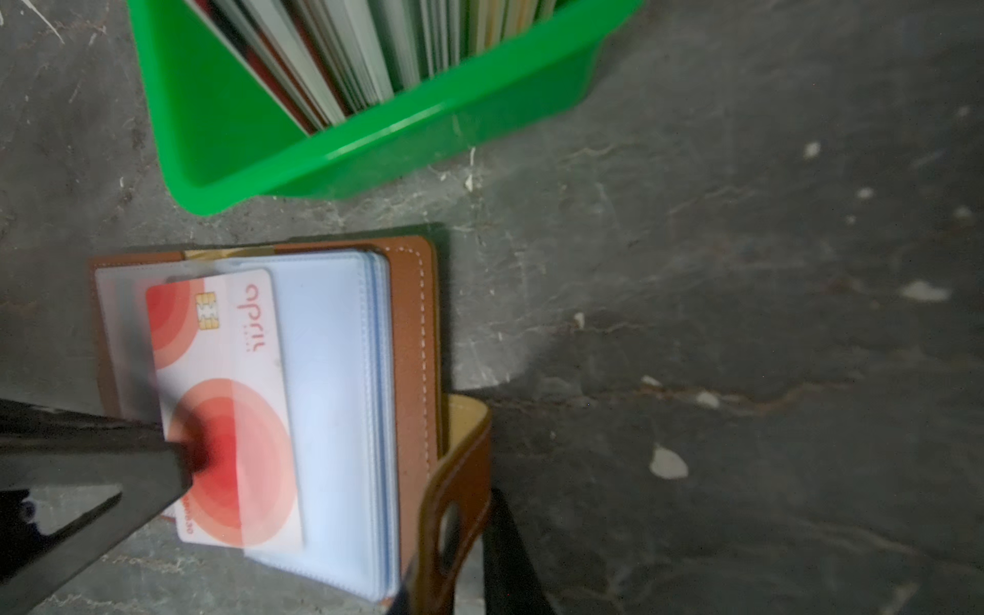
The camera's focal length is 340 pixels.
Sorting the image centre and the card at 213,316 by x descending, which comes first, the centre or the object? the centre
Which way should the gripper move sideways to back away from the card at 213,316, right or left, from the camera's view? right
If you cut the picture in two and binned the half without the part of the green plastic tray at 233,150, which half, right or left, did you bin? right
